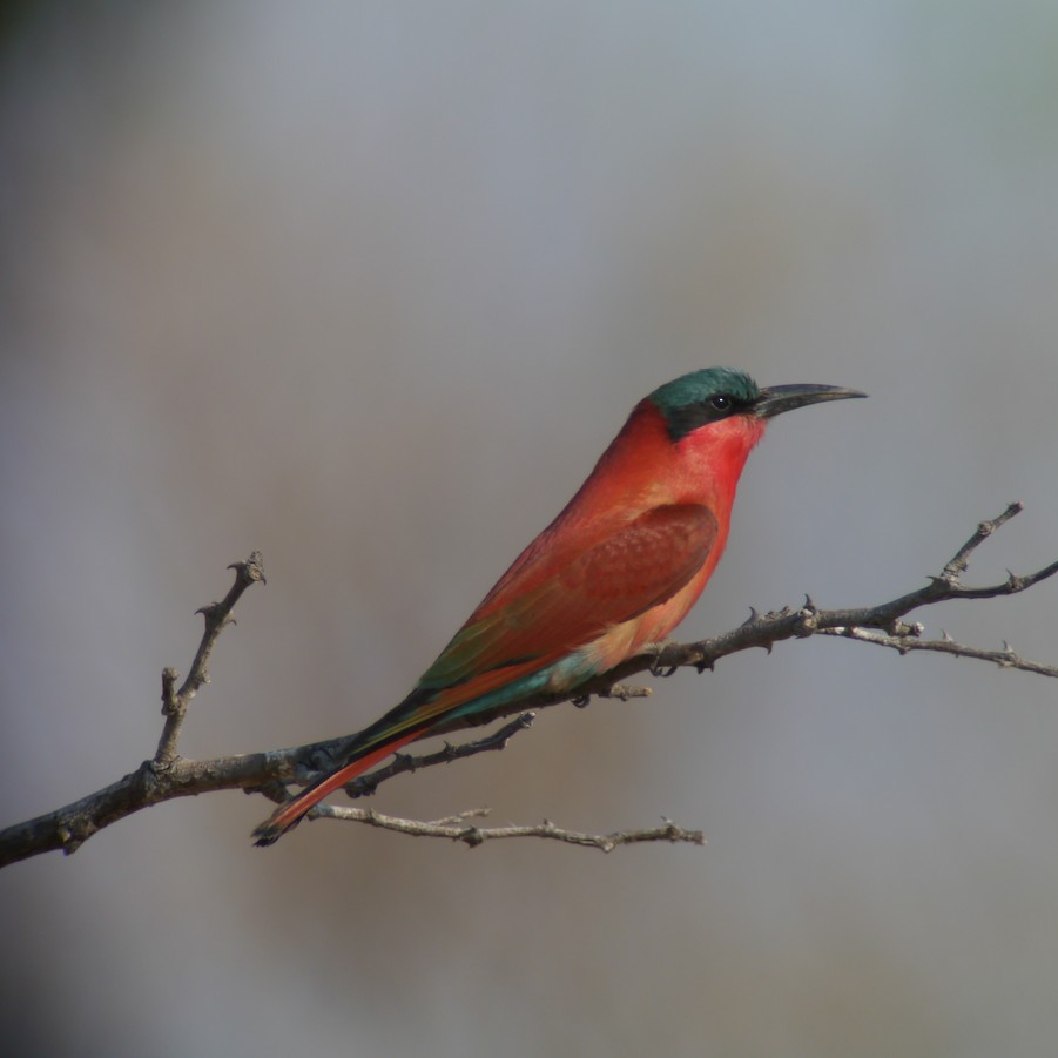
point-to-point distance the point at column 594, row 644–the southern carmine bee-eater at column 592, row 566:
3.0 centimetres
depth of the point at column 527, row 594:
58.9 centimetres
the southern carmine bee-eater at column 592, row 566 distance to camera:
59.8 centimetres
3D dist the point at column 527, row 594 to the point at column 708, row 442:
12.1 centimetres
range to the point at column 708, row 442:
67.4 centimetres
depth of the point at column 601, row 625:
58.3 centimetres
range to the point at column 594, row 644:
58.1 centimetres
